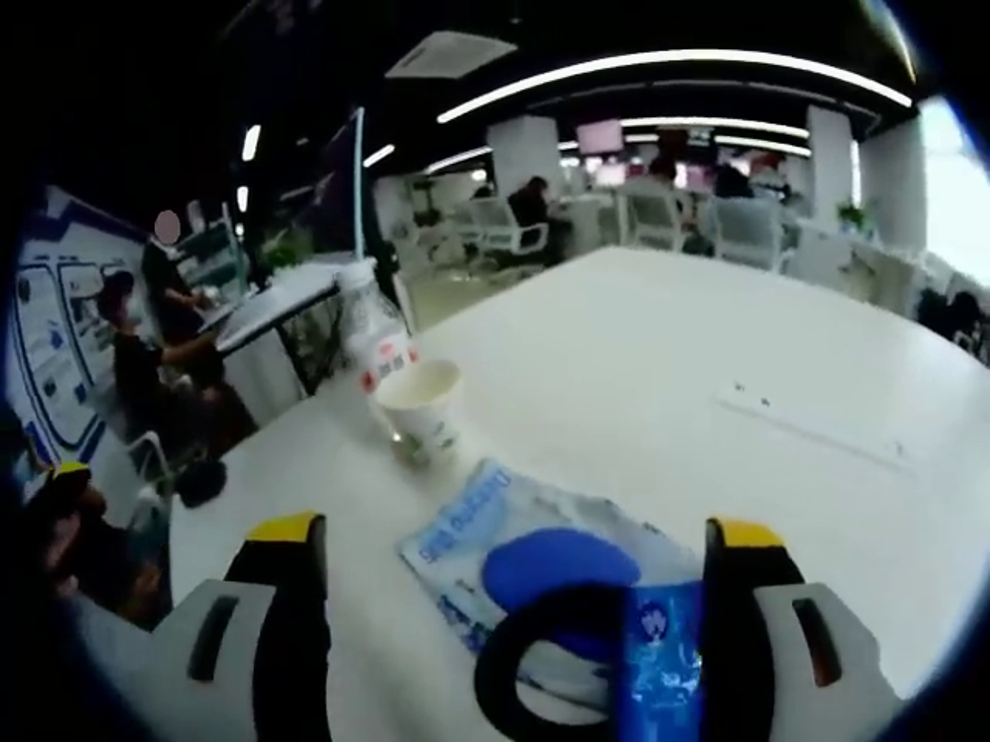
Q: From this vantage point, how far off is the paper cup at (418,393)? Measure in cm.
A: ~26 cm
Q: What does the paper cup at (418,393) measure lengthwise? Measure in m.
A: ~0.08 m
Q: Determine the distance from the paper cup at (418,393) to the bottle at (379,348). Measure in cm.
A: ~5 cm
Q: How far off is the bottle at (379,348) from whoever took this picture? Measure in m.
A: ~0.26 m
